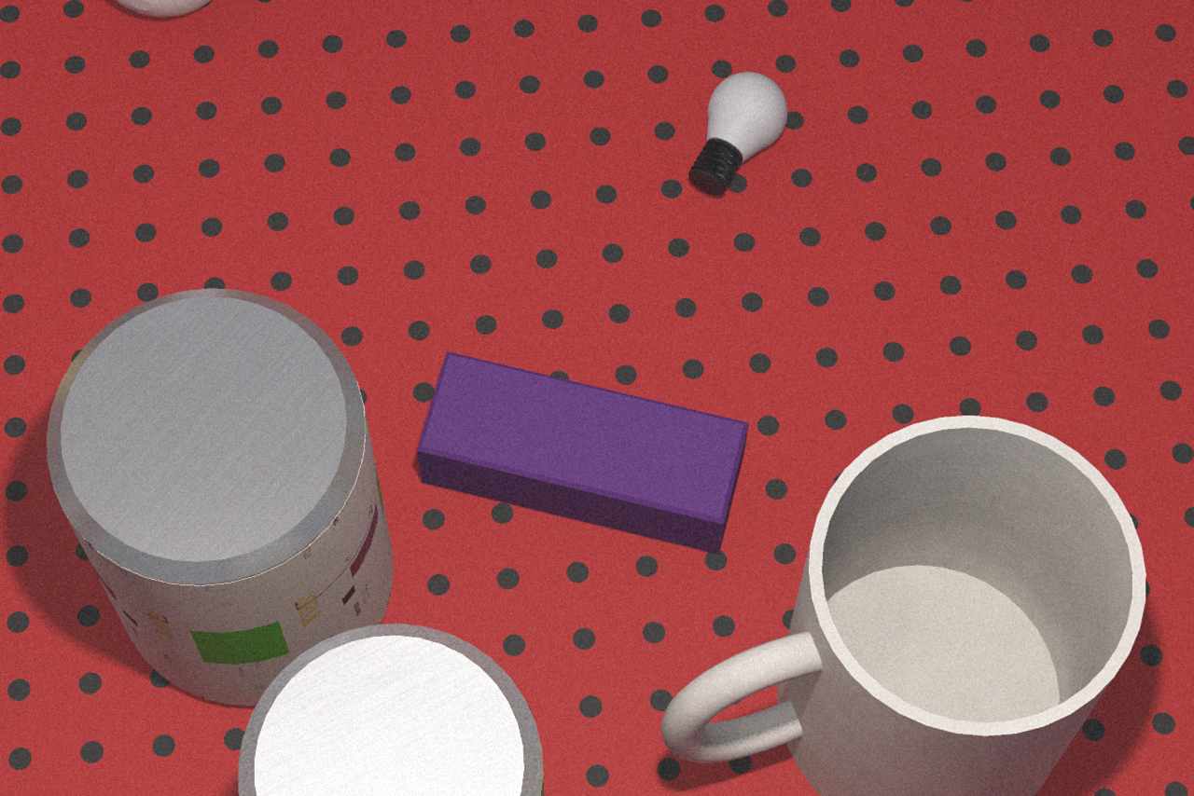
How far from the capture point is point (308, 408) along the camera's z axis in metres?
0.616

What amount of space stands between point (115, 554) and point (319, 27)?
22.9 cm

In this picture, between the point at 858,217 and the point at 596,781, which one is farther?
the point at 858,217

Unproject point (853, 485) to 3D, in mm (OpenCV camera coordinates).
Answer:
(60, 20, 622)

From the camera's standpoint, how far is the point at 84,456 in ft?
2.004

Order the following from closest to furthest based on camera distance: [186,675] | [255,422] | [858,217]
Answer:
1. [255,422]
2. [186,675]
3. [858,217]

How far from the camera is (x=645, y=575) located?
717mm

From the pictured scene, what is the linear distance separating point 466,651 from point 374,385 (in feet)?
0.553

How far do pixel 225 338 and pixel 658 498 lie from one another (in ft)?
0.438

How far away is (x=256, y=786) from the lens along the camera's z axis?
57.0 cm

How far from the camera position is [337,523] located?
2.017 feet

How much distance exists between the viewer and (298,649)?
0.664 meters

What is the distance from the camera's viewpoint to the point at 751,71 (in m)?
0.776

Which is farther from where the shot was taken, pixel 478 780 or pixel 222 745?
pixel 222 745

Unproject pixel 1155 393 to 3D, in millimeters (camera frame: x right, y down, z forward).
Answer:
(155, -1, 738)

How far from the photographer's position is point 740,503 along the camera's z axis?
0.725 meters

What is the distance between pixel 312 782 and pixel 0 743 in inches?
6.30
